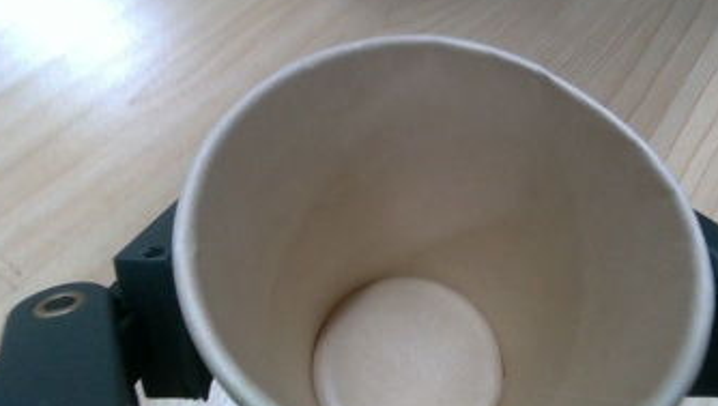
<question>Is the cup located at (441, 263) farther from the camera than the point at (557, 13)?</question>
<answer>No.</answer>
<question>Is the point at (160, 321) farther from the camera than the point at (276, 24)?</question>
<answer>No.</answer>
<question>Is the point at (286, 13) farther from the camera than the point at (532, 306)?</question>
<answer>Yes.</answer>
